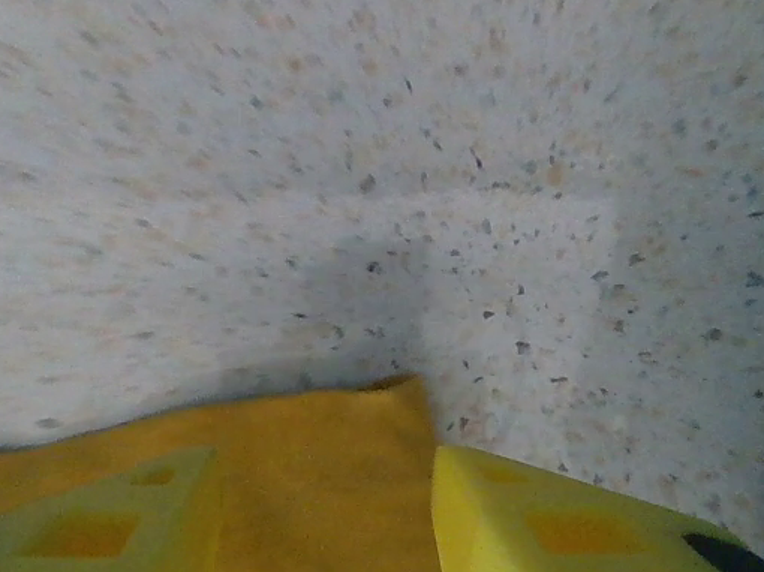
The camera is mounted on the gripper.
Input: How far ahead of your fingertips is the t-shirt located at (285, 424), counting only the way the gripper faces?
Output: About 3.1 centimeters along the axis.
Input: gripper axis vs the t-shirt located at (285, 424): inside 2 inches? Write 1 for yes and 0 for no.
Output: 1
